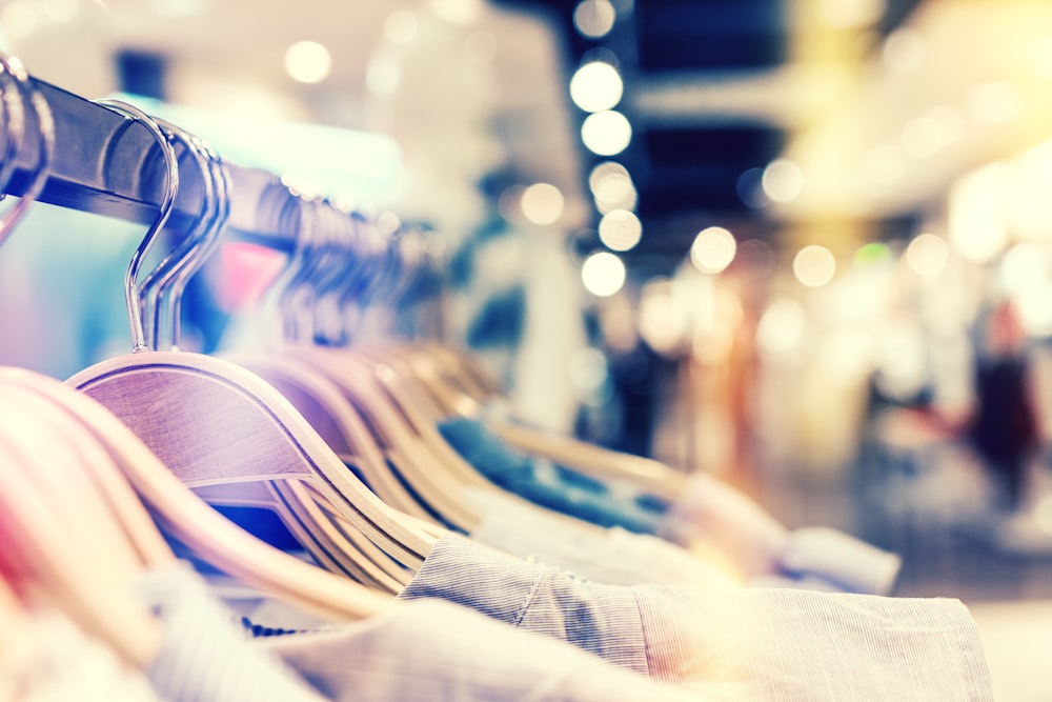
Between the blue garment at (550, 480) and the hanger hook at (155, 225), the one that lies farther from the camera is the blue garment.
At its longest, the hanger hook at (155, 225) measures roughly 10 centimetres.
From the lens, the hanger shoulder at (218, 529) is about 43 centimetres away.
